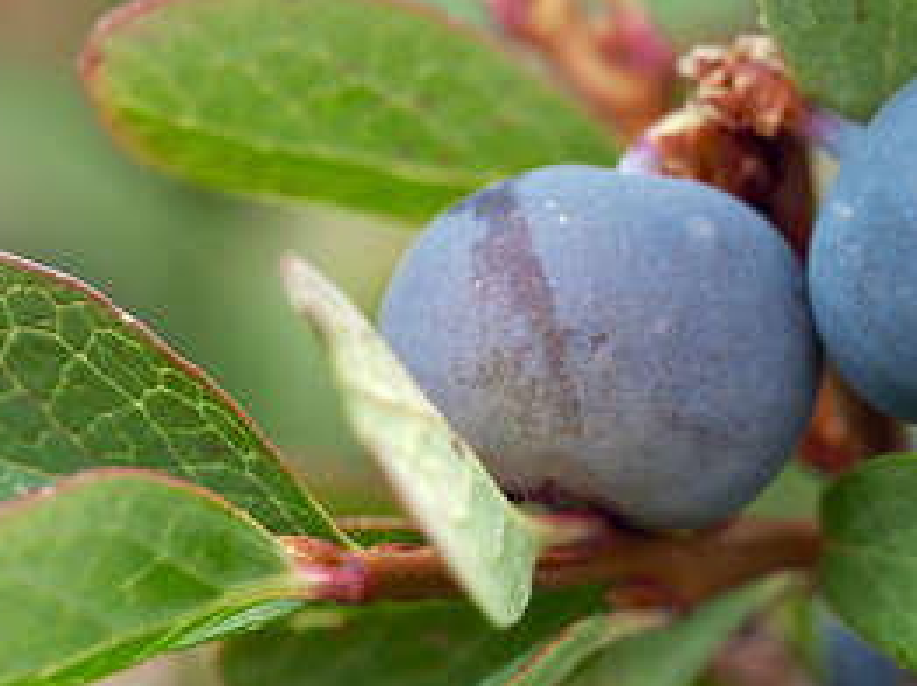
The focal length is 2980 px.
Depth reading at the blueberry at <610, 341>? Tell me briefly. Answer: It's about 0.055 meters away.
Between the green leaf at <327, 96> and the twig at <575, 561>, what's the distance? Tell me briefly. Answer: It comes to 0.012 meters.
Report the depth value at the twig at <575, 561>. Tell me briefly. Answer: Estimated at 0.058 meters.
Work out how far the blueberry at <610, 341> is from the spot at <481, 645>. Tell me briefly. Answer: Around 0.012 meters, point to point.
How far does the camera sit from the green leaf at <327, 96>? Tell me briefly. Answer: The camera is 0.064 meters from the green leaf at <327, 96>.
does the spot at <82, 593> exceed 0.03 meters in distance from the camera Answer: yes
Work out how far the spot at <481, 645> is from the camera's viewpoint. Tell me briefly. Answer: Roughly 0.064 meters.
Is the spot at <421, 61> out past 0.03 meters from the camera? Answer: yes
